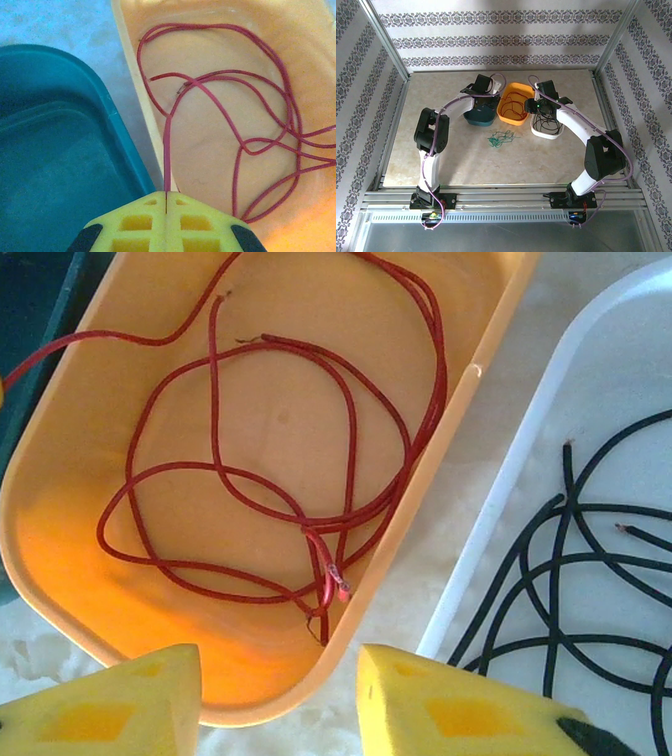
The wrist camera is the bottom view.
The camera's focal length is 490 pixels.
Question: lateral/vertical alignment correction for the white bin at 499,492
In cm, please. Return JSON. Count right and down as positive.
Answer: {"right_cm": 7.0, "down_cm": -0.3}

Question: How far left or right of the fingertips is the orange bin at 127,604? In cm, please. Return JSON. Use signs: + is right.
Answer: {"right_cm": -7.2}

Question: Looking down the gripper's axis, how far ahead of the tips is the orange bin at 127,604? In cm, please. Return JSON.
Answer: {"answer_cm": 11.8}

